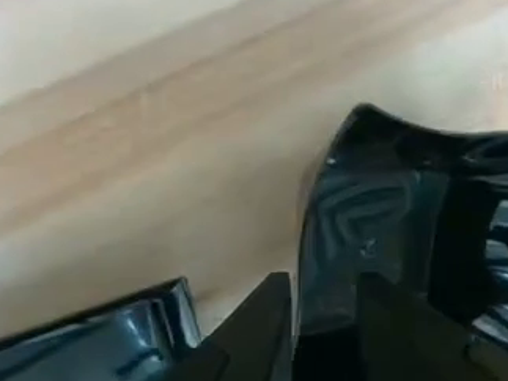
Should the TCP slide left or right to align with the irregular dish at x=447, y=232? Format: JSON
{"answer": "right"}
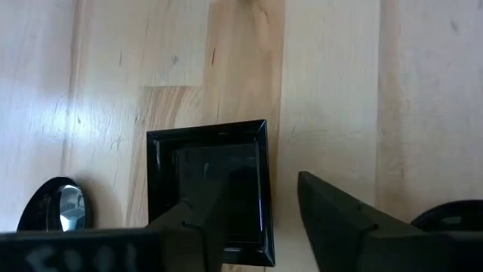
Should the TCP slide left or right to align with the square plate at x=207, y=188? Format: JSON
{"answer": "left"}
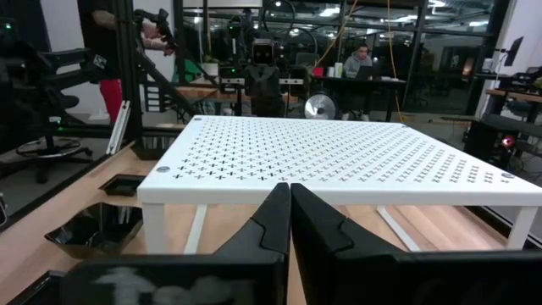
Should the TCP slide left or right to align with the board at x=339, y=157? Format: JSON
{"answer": "right"}
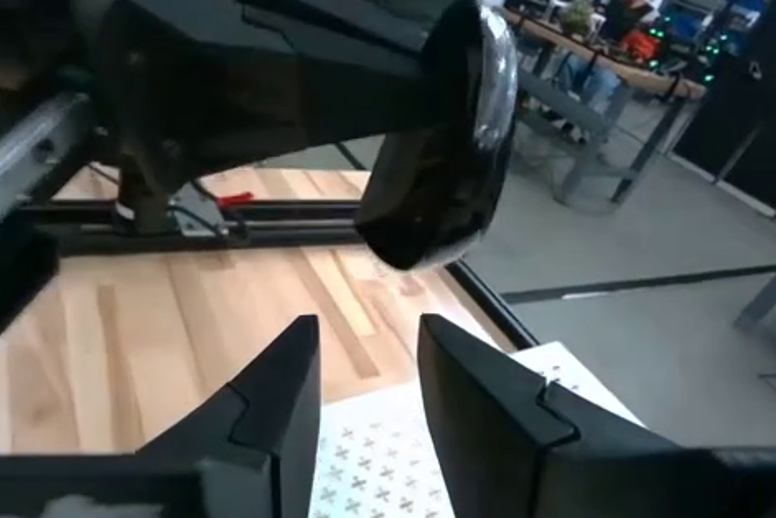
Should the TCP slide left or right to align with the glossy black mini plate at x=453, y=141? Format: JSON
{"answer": "right"}
